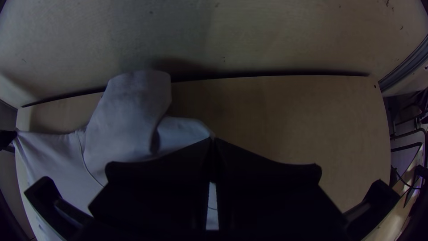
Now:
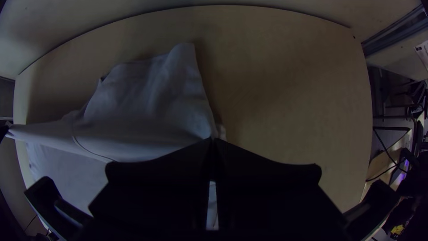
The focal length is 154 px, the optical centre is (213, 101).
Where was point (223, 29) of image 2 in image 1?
[241, 114]
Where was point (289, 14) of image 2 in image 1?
[314, 80]
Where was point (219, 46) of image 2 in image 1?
[238, 138]
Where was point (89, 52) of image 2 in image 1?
[85, 123]
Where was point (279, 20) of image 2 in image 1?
[305, 91]
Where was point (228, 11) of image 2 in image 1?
[246, 86]
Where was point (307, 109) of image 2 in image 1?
[330, 191]
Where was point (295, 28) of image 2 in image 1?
[321, 98]
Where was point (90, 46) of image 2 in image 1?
[86, 115]
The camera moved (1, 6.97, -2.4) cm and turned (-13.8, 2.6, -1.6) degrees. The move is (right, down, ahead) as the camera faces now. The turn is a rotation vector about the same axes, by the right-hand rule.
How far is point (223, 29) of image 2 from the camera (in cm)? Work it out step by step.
In image 1: (241, 114)
Lens distortion: too large to triangulate
Estimated depth ≈ 18.5 cm
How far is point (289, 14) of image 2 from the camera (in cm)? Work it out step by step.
In image 1: (314, 80)
Lens distortion: too large to triangulate
Estimated depth ≈ 18.7 cm
